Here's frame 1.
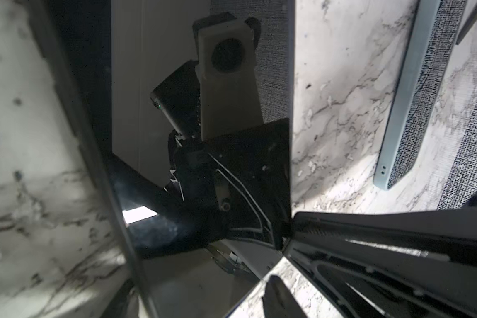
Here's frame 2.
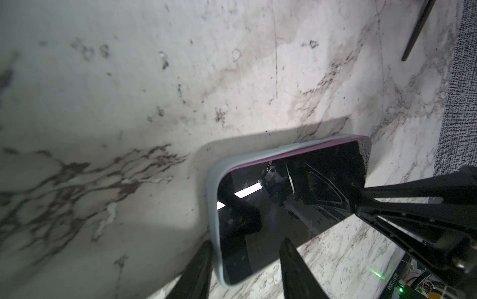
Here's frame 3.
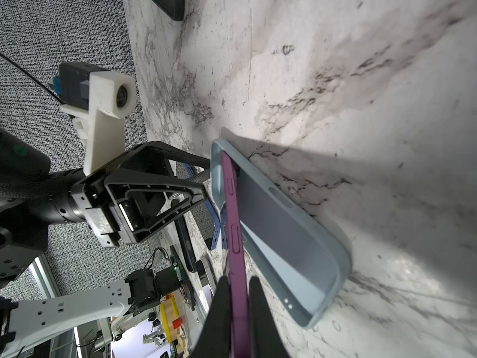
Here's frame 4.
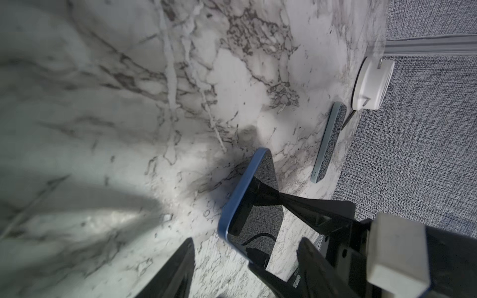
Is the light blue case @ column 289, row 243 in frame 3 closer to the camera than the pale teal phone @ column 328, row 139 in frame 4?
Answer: yes
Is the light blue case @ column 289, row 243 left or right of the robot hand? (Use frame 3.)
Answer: right
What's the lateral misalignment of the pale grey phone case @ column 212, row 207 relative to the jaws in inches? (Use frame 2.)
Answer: left by 0.6 inches
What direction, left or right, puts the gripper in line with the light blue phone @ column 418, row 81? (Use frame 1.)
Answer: right
